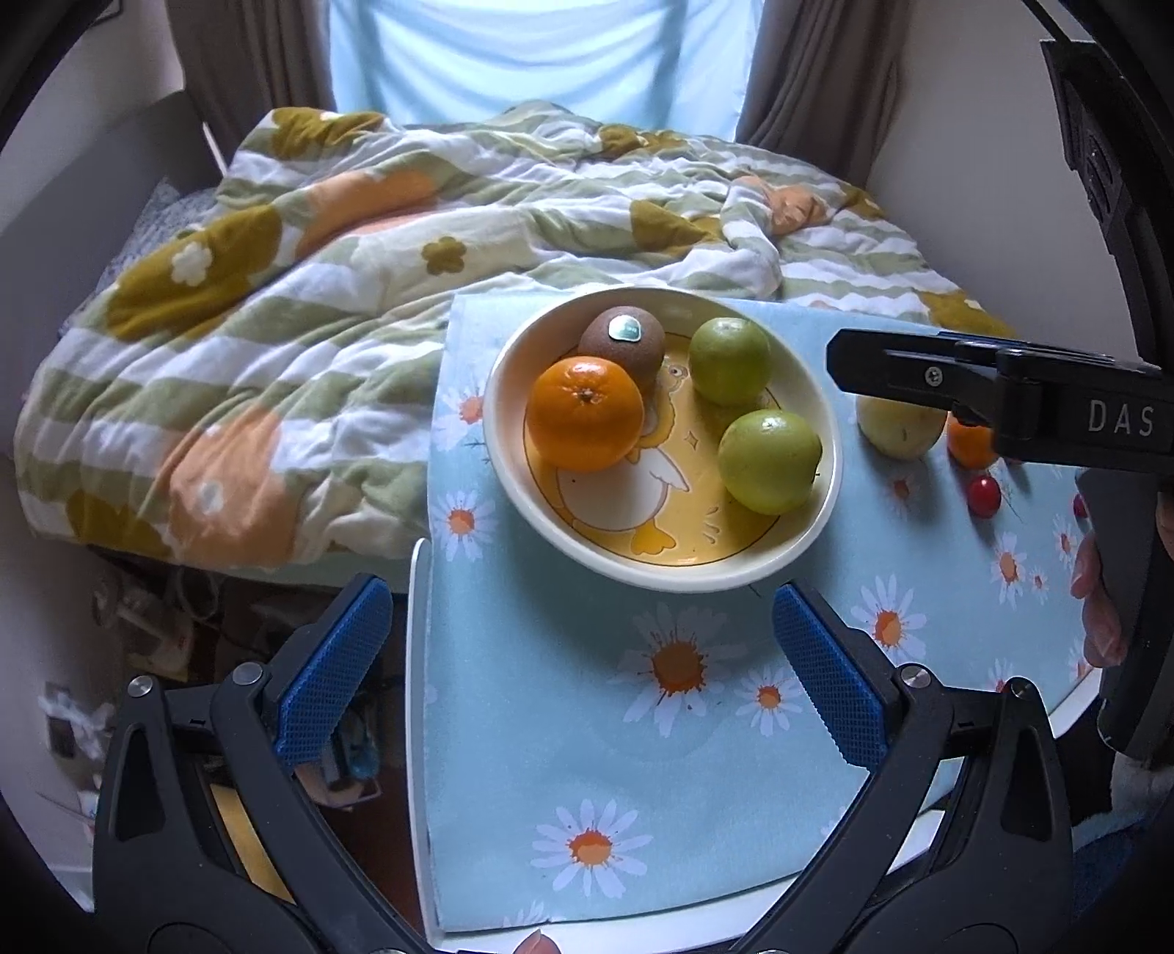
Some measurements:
Input: What 3D move in camera directions (left/right, up/down, forward/back) takes the bowl at (654, 521) to the position of the big orange at (585, 412)?
Output: 35 mm left; 54 mm up; 23 mm back
Input: Does the big orange at (585, 412) have a width larger than 30 mm?
Output: Yes
